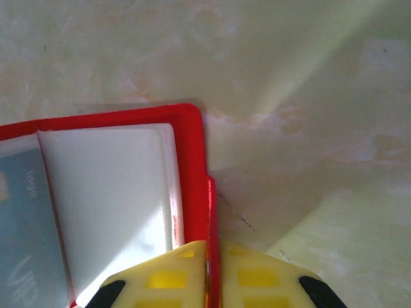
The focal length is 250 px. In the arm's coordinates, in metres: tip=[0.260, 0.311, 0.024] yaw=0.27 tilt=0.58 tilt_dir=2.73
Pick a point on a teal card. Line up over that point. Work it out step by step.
Teal card: at (23, 244)
Going straight down, the gripper lands at: (224, 240)
Offset right in the image ~ -0.088 m
Offset up in the image ~ -0.006 m
Image right, in the arm's axes = (cos(yaw), sin(yaw)) = (cos(0.27), sin(0.27)) = (0.964, 0.267)
Image up, in the arm's axes = (-sin(yaw), cos(yaw)) = (-0.267, 0.964)
Move = offset right * image right + offset up * image up = -0.088 * (0.964, 0.267) + (-0.006) * (-0.267, 0.964) = (-0.083, -0.029) m
Goal = tip + move = (0.260, 0.311) + (-0.083, -0.029) = (0.177, 0.282) m
Distance to move = sqrt((-0.083)**2 + (-0.029)**2) = 0.088 m
Lined up to begin with (within 0.02 m)? 0.088 >= 0.02, so no
